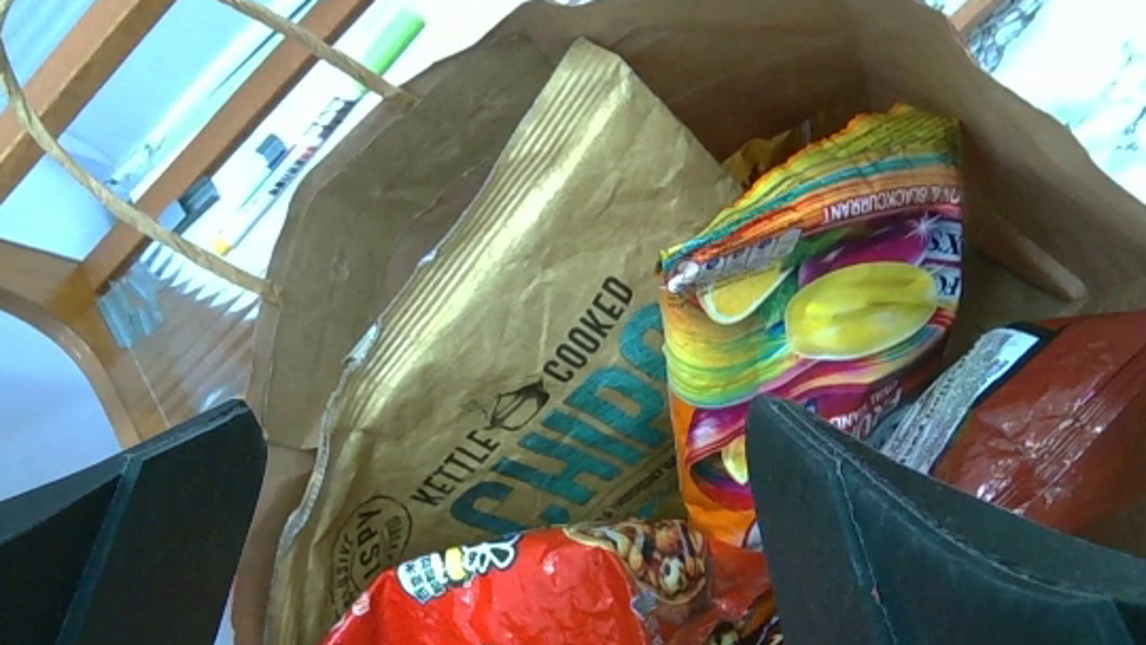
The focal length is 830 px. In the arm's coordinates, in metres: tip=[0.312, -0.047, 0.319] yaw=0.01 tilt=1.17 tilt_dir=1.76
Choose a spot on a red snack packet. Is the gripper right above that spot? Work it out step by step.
Red snack packet: at (574, 622)
Where the gripper would land: (683, 468)
Gap right in the picture ~ -0.018 m
Gap up in the picture ~ -0.043 m
Picture right, in the arm's axes = (cos(yaw), sin(yaw)) = (cos(0.01), sin(0.01)) = (1.000, 0.010)
Picture up, in the arm's axes = (-sin(yaw), cos(yaw)) = (-0.010, 1.000)
Move = gap right * picture right + gap up * picture up = -0.018 * (1.000, 0.010) + (-0.043) * (-0.010, 1.000) = (-0.018, -0.043) m
New position = tip + move = (0.312, -0.047) + (-0.018, -0.043) = (0.294, -0.090) m
Length of the move = sqrt((-0.018)**2 + (-0.043)**2) = 0.047 m
Lined up (within 0.02 m)? 0.047 >= 0.02, so no
